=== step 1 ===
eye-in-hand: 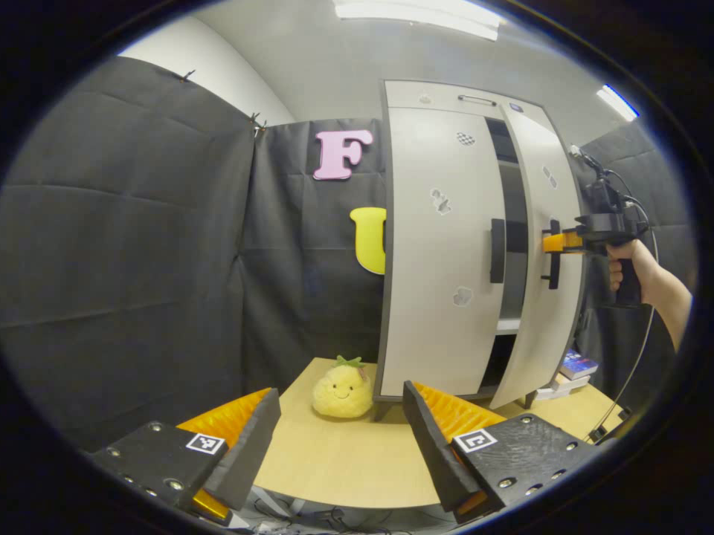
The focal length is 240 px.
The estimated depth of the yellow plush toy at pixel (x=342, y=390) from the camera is 22.6 inches.
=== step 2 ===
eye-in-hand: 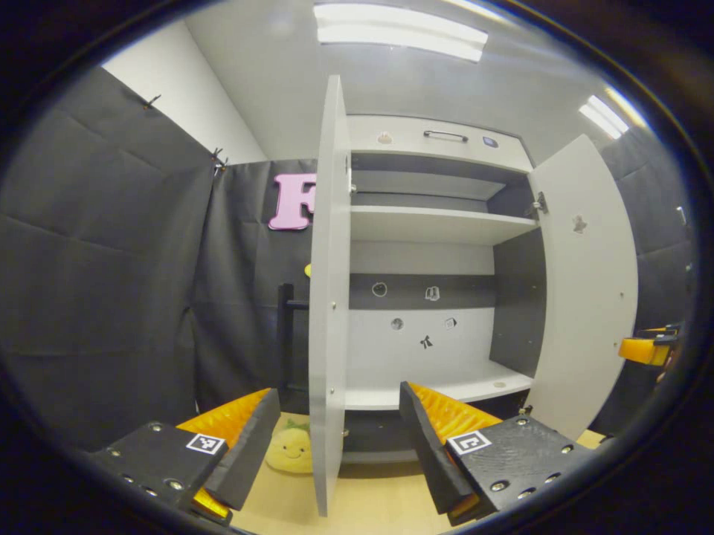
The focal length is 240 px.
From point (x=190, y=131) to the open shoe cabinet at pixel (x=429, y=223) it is 62.8 inches.
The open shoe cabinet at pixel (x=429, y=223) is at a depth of 19.0 inches.
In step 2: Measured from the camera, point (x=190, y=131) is 39.5 inches away.
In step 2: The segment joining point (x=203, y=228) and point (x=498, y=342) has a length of 50.9 inches.
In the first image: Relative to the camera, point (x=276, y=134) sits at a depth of 40.7 inches.
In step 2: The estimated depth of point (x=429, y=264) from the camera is 26.7 inches.
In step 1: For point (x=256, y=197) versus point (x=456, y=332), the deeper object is point (x=256, y=197).
